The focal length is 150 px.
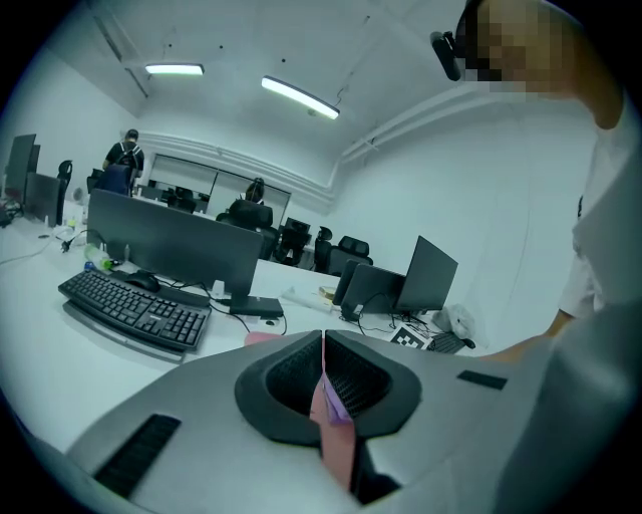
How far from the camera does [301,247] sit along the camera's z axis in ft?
9.324

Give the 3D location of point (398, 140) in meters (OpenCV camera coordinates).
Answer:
(1.268, -1.932, 1.982)

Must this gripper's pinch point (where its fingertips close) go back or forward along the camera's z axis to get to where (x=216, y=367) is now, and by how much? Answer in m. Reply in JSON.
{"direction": "back", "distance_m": 0.057}

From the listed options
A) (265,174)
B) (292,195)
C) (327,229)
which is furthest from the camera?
(292,195)

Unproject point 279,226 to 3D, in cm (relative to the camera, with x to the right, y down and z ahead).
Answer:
(-100.1, -71.6, 345.2)

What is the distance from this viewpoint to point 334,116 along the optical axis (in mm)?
1739

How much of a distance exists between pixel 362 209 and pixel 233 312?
98.64 inches

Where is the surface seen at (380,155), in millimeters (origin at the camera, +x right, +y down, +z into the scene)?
(1063, -1845, 2347)

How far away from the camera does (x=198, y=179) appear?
2.608m

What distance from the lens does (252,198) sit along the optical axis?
6.557ft

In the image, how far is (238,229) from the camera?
1.496 feet

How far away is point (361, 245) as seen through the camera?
1686mm

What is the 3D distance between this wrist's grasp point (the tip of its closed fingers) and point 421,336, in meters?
0.218

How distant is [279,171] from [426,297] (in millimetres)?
3074

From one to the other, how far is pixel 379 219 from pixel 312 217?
6.136 feet

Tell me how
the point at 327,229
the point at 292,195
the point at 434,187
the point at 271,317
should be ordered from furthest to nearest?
the point at 292,195
the point at 327,229
the point at 434,187
the point at 271,317

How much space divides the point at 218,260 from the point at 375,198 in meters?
2.352

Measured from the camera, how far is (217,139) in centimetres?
223.6

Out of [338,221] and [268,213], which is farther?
[338,221]

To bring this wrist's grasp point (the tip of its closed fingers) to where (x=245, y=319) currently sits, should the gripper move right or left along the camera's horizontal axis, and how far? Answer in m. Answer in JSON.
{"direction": "left", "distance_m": 0.247}

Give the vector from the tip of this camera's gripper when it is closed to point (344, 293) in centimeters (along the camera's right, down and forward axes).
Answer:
(9.9, 12.1, 58.9)

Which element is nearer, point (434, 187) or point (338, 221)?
point (434, 187)

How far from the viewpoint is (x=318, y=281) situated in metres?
1.066

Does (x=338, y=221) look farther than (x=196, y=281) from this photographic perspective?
Yes

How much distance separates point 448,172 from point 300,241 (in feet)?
7.908

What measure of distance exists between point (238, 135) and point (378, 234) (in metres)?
3.310

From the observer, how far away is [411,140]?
5.677 ft
